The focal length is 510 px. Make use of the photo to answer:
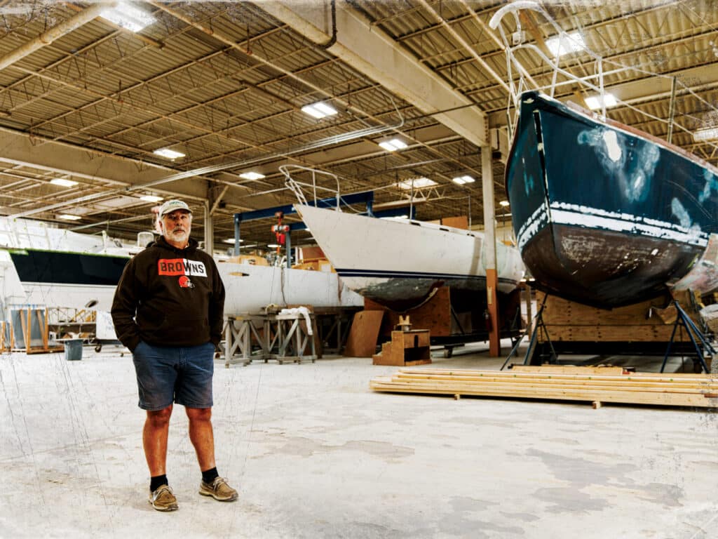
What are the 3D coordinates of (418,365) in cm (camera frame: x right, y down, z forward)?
(94, 152, 804)

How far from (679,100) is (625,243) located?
763 centimetres

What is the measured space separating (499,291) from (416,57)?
17.0ft

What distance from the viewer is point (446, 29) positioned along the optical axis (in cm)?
798

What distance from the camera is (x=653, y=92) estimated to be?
959 centimetres

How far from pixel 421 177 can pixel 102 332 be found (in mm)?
9535

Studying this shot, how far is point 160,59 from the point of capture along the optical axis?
356 inches

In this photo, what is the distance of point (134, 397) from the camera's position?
5.12 m

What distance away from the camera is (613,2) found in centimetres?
728

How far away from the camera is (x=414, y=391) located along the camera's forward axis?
194 inches

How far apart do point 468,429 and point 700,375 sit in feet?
7.84

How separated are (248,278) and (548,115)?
6.08 m

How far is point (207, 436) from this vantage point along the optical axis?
7.34ft

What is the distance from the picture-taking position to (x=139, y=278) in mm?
2109

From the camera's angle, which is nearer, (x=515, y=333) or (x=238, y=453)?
(x=238, y=453)

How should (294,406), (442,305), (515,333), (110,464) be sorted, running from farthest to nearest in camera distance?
(515,333), (442,305), (294,406), (110,464)

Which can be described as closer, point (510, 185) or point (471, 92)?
point (510, 185)

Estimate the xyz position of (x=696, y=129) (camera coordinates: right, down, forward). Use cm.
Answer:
(822, -341, 1233)

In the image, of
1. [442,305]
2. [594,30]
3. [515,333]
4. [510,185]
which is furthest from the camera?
[515,333]

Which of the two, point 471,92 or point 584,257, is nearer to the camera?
point 584,257

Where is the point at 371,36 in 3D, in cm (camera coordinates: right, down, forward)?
(19, -355, 771)

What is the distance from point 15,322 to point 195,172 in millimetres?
5702

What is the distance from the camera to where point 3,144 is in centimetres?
1195
